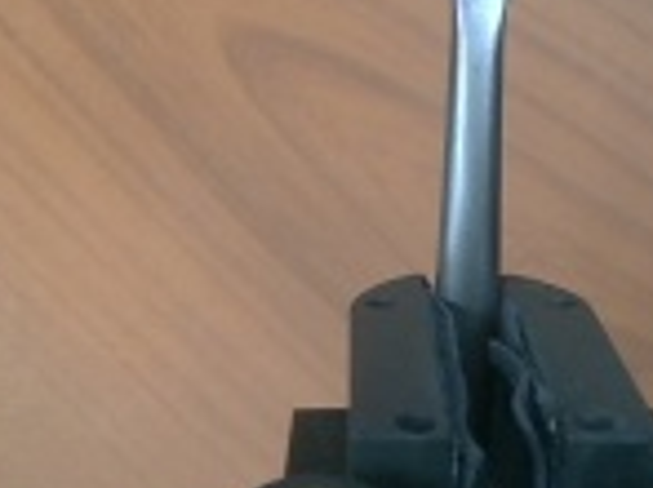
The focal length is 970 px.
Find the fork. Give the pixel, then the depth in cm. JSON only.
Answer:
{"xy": [473, 51], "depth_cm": 9.5}

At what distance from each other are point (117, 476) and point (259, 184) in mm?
69

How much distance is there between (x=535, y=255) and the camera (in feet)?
0.623

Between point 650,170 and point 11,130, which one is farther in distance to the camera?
point 11,130

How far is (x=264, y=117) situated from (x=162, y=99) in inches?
0.94

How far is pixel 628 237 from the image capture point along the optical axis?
0.610 ft

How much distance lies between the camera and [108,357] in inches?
8.22

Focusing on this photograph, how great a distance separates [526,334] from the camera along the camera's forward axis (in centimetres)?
9.2

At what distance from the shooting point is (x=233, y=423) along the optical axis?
7.86 inches

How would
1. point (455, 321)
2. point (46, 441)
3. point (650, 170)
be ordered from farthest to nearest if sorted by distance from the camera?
point (46, 441) → point (650, 170) → point (455, 321)

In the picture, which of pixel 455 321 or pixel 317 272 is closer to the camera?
pixel 455 321

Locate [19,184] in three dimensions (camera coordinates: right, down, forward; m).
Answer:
(-0.068, -0.013, 0.220)

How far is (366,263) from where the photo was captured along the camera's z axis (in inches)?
7.81

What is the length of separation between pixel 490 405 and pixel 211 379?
0.114 metres

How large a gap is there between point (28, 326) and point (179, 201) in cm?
4.3

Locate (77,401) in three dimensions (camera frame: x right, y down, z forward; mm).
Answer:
(-53, 34, 209)

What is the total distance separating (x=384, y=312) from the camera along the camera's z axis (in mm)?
97

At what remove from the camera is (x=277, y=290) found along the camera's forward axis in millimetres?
202
